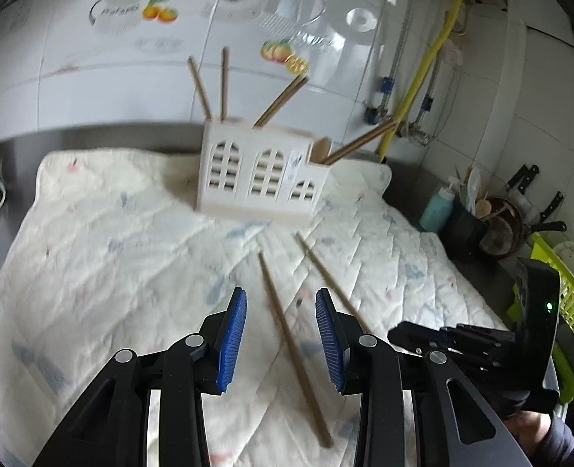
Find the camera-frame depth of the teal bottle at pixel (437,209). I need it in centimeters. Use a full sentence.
In camera coordinates, the teal bottle at pixel (437,209) has a depth of 52.2 centimeters.

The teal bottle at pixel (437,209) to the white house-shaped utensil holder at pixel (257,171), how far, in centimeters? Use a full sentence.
Measured point to point, the teal bottle at pixel (437,209) and the white house-shaped utensil holder at pixel (257,171) are 46.7 centimeters apart.

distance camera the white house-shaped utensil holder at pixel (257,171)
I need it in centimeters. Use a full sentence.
The depth of the white house-shaped utensil holder at pixel (257,171) is 32.4 centimeters.

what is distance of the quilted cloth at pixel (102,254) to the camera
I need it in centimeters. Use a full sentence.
Measured from the camera, the quilted cloth at pixel (102,254) is 22.4 centimeters away.

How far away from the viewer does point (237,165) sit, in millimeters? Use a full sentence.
The distance between the lens and point (237,165) is 314 millimeters.

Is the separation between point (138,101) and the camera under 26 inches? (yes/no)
Yes.

